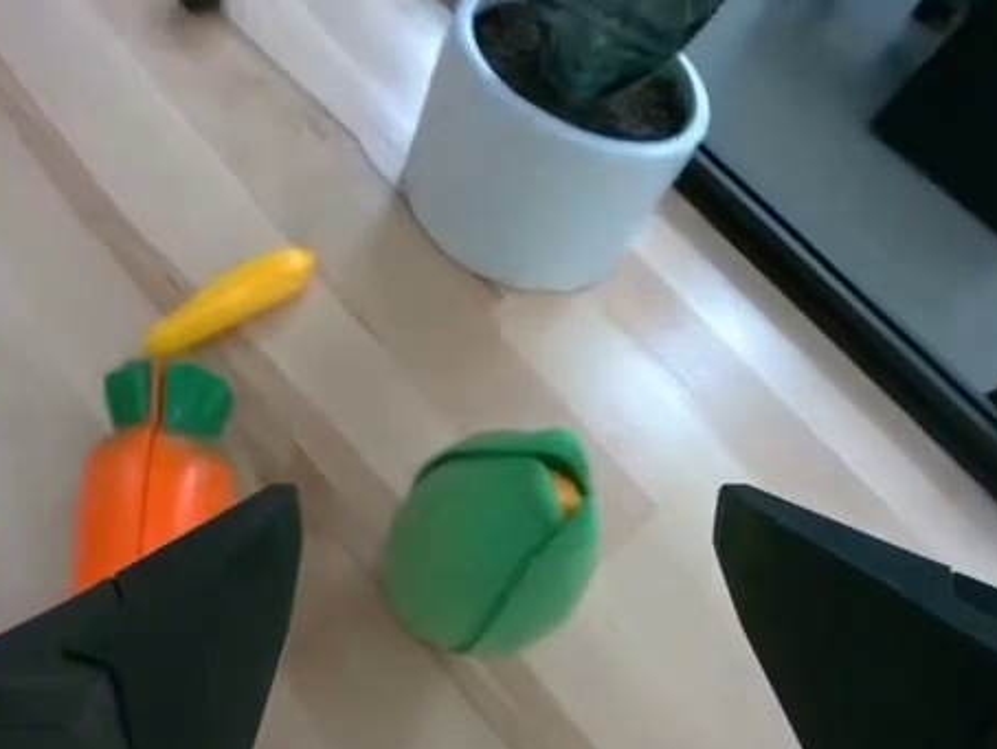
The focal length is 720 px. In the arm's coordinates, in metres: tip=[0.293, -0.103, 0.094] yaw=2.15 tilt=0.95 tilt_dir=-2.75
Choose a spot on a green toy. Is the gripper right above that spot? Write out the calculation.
Green toy: pixel (493, 545)
Where the gripper would land: (429, 627)
Gap right in the image ~ 0.005 m
Gap up in the image ~ 0.010 m
Image right, in the arm's axes = (cos(yaw), sin(yaw)) = (cos(2.15), sin(2.15)) = (-0.547, 0.837)
Image up, in the arm's axes = (-sin(yaw), cos(yaw)) = (-0.837, -0.547)
Move = gap right * image right + gap up * image up = 0.005 * (-0.547, 0.837) + 0.010 * (-0.837, -0.547) = (-0.011, -0.001) m
New position = tip + move = (0.293, -0.103) + (-0.011, -0.001) = (0.282, -0.104) m
Distance to move = sqrt((-0.011)**2 + (-0.001)**2) = 0.011 m
Lined up (within 0.02 m)? 0.011 < 0.02, so yes
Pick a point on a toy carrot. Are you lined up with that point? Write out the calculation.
Toy carrot: pixel (161, 482)
Where the gripper would land: (429, 627)
Gap right in the image ~ -0.066 m
Gap up in the image ~ 0.029 m
Image right, in the arm's axes = (cos(yaw), sin(yaw)) = (cos(2.15), sin(2.15)) = (-0.547, 0.837)
Image up, in the arm's axes = (-sin(yaw), cos(yaw)) = (-0.837, -0.547)
Move = gap right * image right + gap up * image up = -0.066 * (-0.547, 0.837) + 0.029 * (-0.837, -0.547) = (0.012, -0.071) m
New position = tip + move = (0.293, -0.103) + (0.012, -0.071) = (0.305, -0.174) m
Distance to move = sqrt(0.012**2 + (-0.071)**2) = 0.072 m
Lined up (within 0.02 m)? 0.072 >= 0.02, so no
